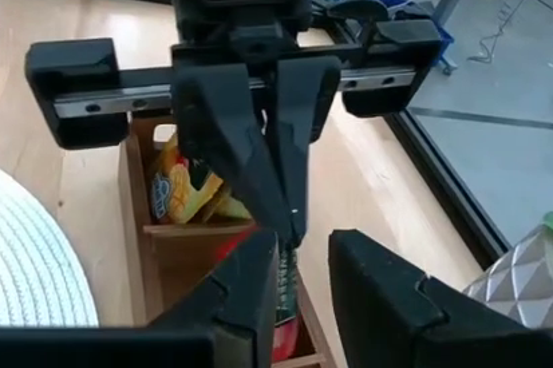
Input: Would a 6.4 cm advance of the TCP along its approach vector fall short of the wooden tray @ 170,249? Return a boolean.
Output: true
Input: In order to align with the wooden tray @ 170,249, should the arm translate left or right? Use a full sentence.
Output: Aligning the TCP with the wooden tray @ 170,249 requires a shift to the left.
